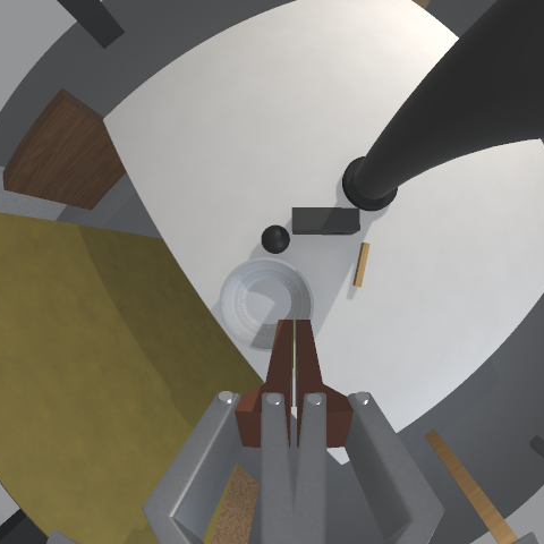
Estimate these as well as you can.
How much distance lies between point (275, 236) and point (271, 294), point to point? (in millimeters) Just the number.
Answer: 93
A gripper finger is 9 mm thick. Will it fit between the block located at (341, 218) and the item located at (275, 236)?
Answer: no
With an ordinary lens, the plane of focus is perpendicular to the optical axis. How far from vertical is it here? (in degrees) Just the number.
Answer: 83
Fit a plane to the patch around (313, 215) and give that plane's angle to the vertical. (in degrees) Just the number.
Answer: 90
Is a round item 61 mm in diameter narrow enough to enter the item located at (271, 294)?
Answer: yes
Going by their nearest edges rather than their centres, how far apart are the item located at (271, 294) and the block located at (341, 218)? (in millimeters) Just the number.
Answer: 43
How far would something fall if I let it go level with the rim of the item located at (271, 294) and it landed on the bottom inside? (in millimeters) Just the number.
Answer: 37
